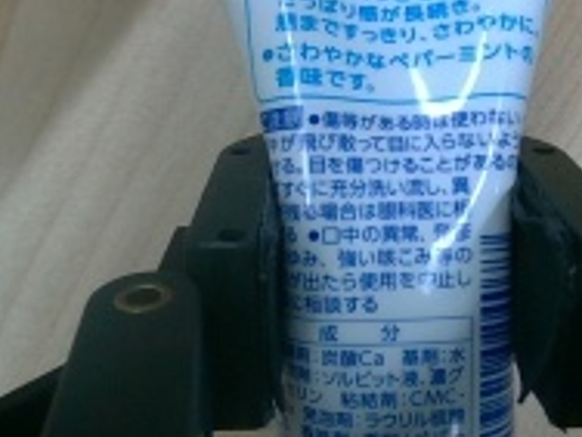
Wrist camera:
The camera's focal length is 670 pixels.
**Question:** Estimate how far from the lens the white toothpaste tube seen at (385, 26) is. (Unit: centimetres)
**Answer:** About 8.3 cm from the camera.

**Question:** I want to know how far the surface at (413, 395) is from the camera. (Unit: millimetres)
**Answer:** Somewhere near 84 mm.

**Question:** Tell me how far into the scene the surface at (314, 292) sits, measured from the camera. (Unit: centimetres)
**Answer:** The surface at (314, 292) sits about 8.7 cm away.

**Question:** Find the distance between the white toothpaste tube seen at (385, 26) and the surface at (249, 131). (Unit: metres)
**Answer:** About 0.058 m, straight-line.

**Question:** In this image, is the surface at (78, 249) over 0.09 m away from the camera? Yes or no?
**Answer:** yes

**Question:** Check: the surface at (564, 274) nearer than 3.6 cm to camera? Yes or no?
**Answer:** no

